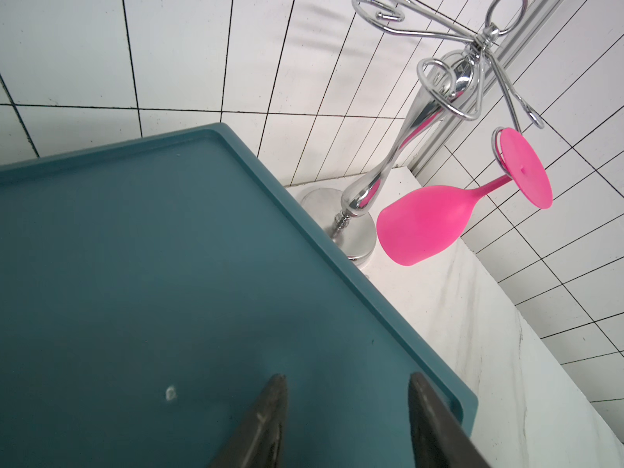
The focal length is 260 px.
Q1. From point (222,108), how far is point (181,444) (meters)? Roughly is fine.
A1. 0.30 m

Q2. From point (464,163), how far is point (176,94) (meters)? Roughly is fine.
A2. 0.57 m

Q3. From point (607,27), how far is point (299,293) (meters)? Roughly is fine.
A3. 0.61 m

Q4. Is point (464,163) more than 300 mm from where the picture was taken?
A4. yep

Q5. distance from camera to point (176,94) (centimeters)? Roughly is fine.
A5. 27 cm

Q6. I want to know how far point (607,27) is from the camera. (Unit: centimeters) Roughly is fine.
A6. 35 cm

